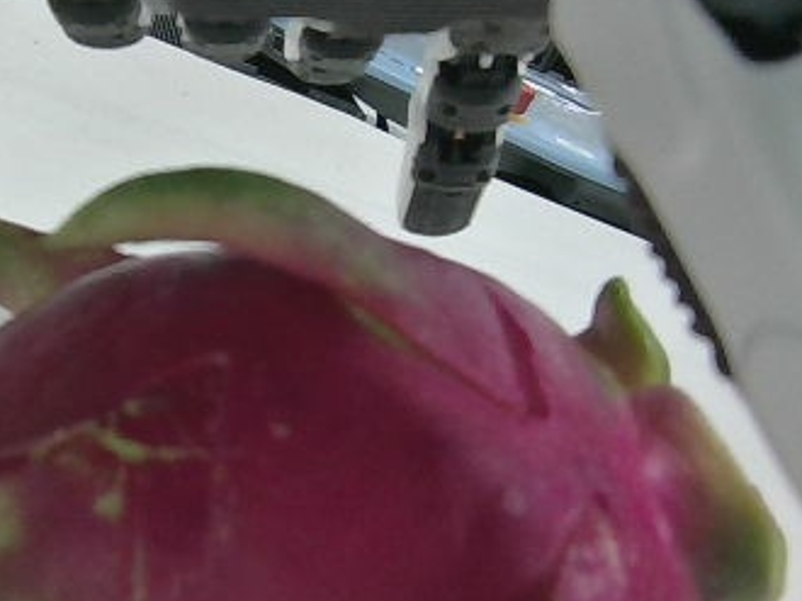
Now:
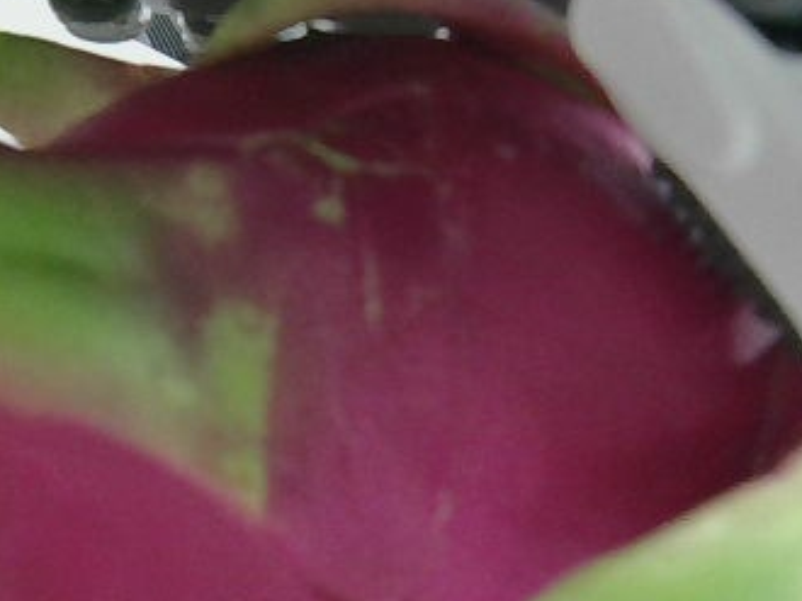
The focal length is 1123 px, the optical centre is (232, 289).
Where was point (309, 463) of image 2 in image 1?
out of view
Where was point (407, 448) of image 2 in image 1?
out of view
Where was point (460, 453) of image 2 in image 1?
out of view
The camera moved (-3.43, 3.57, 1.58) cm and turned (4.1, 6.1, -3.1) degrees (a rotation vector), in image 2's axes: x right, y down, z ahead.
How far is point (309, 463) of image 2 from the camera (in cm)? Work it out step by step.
Match in image 1: out of view, so can't triangulate
Estimated depth ≈ 8.9 cm
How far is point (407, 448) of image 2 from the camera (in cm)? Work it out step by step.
Match in image 1: out of view, so can't triangulate
Estimated depth ≈ 9.1 cm
